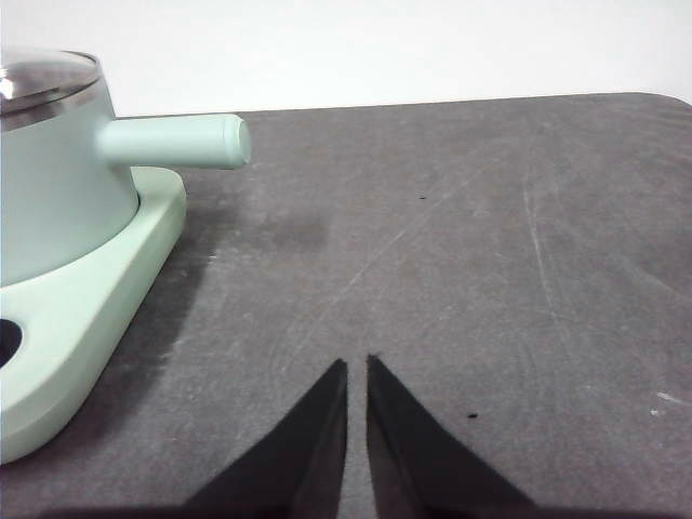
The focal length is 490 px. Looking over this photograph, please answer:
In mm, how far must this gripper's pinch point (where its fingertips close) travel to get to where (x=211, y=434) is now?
154

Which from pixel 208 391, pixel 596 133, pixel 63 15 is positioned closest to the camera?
pixel 208 391

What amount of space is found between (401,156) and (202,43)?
0.32 metres

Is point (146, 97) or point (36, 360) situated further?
point (146, 97)

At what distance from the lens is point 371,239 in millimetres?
394

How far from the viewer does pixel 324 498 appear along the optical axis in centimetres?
8.9

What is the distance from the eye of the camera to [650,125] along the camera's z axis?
586 millimetres

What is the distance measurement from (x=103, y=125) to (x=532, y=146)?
43.6 cm

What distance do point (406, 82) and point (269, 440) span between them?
66.2cm

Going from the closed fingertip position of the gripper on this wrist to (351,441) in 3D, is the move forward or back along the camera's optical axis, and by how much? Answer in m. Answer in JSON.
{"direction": "forward", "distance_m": 0.116}

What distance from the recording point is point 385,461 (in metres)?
0.09

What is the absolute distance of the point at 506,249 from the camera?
14.74 inches

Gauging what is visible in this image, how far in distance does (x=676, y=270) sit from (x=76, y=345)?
1.230 ft

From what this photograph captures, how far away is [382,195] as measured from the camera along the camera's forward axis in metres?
0.46

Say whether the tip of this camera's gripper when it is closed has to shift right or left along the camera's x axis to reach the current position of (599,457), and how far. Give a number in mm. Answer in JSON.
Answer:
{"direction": "right", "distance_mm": 113}

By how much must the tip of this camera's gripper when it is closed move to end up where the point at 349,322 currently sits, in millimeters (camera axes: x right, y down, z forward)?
(-4, 12, 188)

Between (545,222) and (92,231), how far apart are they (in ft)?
1.10

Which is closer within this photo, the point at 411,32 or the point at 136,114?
the point at 411,32

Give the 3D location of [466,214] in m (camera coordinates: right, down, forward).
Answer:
(0.097, -0.038, 0.423)

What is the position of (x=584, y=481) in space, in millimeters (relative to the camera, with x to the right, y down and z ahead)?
(102, 100, 218)

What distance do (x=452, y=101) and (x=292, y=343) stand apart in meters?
0.52

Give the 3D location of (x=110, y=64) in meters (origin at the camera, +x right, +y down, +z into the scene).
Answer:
(-0.327, -0.260, 0.657)

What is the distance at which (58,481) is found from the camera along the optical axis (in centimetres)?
22.7

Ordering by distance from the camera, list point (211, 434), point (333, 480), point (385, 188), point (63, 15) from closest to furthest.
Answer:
1. point (333, 480)
2. point (211, 434)
3. point (385, 188)
4. point (63, 15)

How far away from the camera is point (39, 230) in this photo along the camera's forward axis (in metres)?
0.26

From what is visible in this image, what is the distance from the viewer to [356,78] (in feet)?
2.21

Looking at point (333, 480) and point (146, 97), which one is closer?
point (333, 480)
